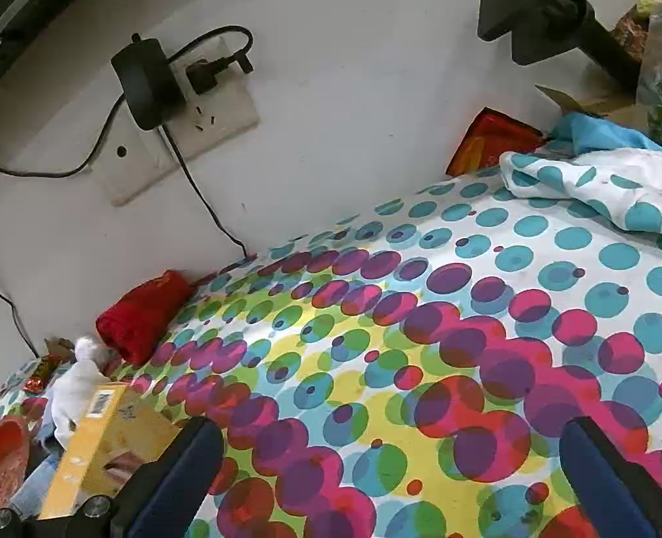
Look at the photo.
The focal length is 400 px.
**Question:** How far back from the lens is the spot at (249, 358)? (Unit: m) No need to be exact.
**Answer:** ~0.26 meters

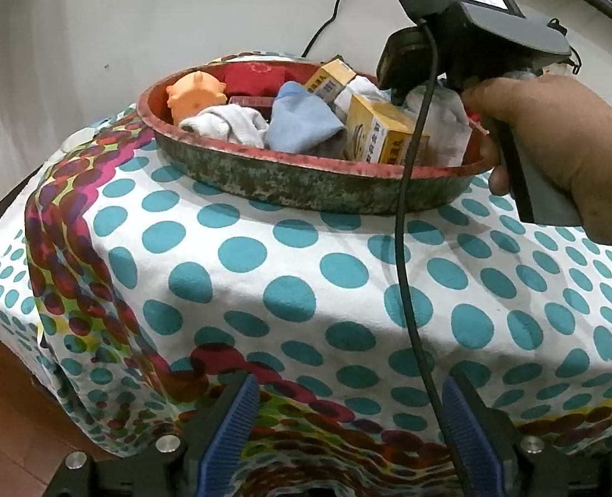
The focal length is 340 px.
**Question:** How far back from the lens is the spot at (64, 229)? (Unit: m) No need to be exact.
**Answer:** ~0.19 meters

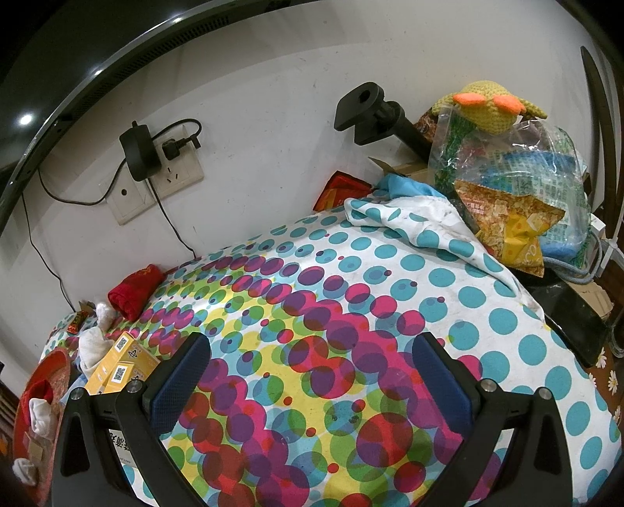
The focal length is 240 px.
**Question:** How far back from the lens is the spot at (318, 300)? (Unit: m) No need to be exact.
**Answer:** ~0.22 meters

